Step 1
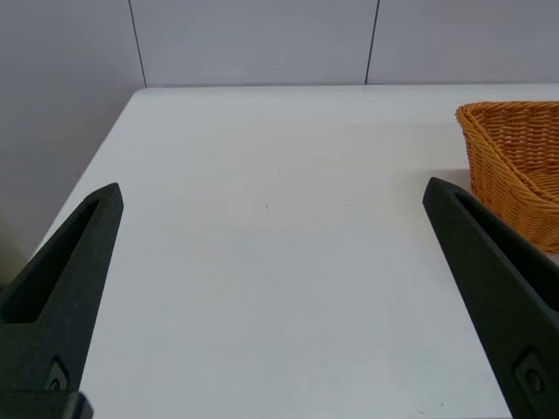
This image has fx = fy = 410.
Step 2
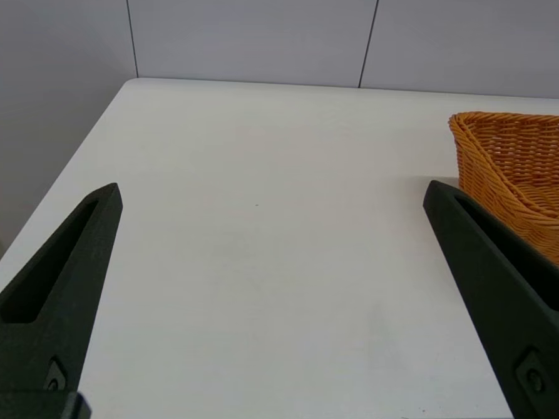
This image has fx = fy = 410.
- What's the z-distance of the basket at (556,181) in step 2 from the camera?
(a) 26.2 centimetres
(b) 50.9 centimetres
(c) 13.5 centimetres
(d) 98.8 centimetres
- (b)
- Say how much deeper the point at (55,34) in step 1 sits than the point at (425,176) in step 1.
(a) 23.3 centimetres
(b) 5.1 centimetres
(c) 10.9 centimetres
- (c)
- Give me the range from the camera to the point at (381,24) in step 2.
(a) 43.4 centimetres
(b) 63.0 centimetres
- (b)
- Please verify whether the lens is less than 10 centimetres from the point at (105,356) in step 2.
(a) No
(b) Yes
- (a)
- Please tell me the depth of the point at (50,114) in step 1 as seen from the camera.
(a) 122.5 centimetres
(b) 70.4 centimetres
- (b)
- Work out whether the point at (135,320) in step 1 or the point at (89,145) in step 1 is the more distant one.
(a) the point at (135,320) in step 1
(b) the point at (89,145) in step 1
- (b)
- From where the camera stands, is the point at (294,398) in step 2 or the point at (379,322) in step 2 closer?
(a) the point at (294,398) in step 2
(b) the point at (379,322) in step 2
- (a)
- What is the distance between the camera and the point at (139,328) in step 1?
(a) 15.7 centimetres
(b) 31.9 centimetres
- (b)
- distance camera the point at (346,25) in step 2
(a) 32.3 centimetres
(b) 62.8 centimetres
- (b)
